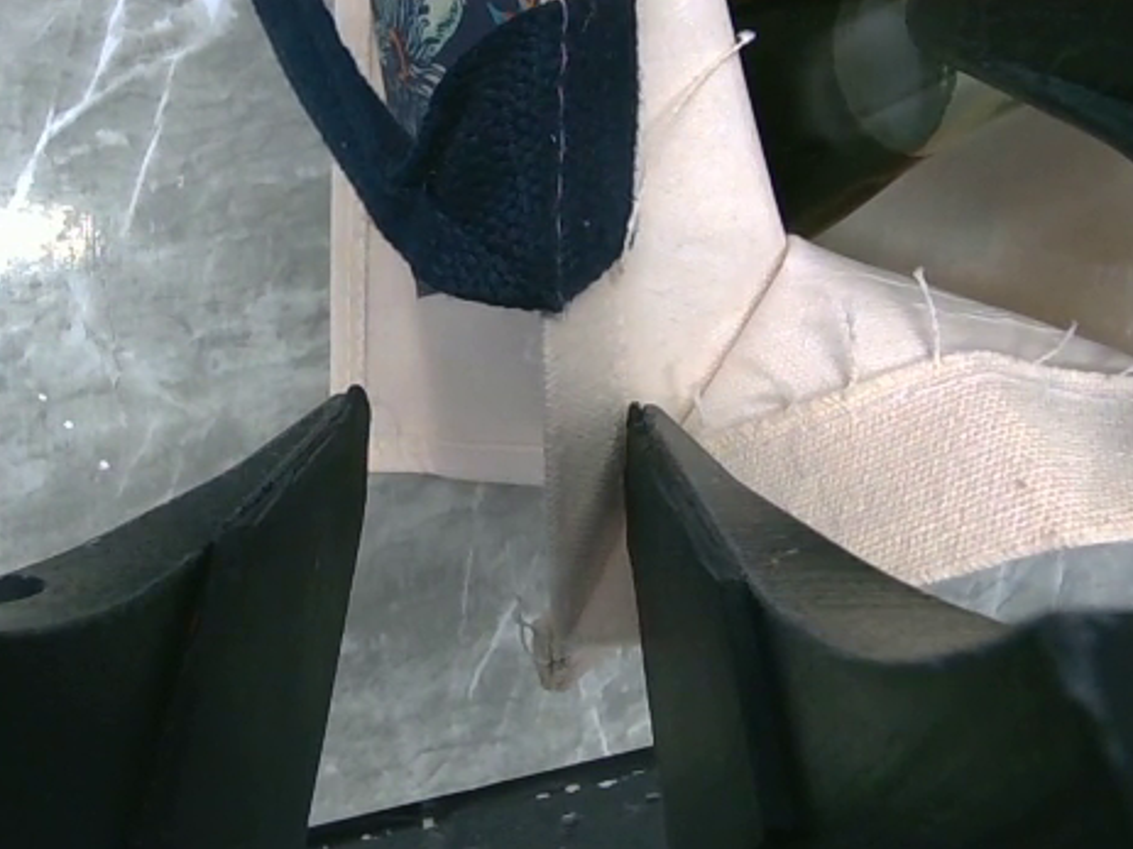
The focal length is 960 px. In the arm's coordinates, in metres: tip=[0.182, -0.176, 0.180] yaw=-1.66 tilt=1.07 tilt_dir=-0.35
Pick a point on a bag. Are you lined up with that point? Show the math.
Bag: at (566, 253)
Spot straight below the gripper: (494, 420)
Offset right in the image ≈ -0.006 m (as if seen from straight overhead; perspective puts the point's pixel right of the landing spot)
Offset up in the image ≈ 0.021 m
Image right, in the arm's axes = (cos(yaw), sin(yaw)) = (cos(-1.66), sin(-1.66)) = (-0.089, -0.996)
Image up, in the arm's axes = (-sin(yaw), cos(yaw)) = (0.996, -0.089)
Move = offset right * image right + offset up * image up = -0.006 * (-0.089, -0.996) + 0.021 * (0.996, -0.089) = (0.021, 0.004) m
Goal = tip + move = (0.182, -0.176) + (0.021, 0.004) = (0.203, -0.172) m
Distance to move = sqrt(0.021^2 + 0.004^2) = 0.021 m
Lined up (within 0.02 m)? 0.021 >= 0.02, so no
